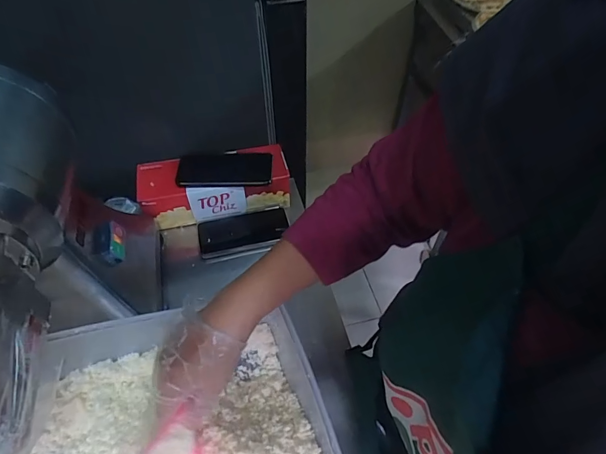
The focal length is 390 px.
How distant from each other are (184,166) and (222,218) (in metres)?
0.117

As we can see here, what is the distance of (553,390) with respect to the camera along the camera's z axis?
0.183 meters

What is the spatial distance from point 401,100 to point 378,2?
33.4 cm

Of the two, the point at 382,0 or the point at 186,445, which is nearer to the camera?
the point at 186,445

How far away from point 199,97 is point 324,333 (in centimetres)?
41.2

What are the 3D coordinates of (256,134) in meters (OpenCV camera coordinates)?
(-0.092, -0.182, 0.771)

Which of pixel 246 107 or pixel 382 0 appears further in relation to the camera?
pixel 382 0

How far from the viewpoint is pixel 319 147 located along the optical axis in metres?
1.662

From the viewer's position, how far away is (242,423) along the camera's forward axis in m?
0.450

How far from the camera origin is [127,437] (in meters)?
0.430

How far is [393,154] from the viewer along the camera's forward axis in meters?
0.360

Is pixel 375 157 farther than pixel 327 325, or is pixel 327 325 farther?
pixel 327 325

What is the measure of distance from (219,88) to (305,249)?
0.337 meters

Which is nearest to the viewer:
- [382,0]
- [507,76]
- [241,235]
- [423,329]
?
[507,76]

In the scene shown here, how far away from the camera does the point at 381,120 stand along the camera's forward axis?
1718 millimetres

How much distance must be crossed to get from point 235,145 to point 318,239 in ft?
1.392

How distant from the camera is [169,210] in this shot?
2.248 feet

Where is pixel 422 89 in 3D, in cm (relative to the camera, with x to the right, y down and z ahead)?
(41.8, -48.3, 138.2)

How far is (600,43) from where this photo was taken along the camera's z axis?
7.69 inches

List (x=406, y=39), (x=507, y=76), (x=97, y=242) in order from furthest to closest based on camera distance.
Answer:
(x=406, y=39) → (x=97, y=242) → (x=507, y=76)

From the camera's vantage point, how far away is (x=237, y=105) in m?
0.667

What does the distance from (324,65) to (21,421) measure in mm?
1396

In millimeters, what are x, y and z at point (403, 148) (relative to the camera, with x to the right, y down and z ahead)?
(89, -70, 348)
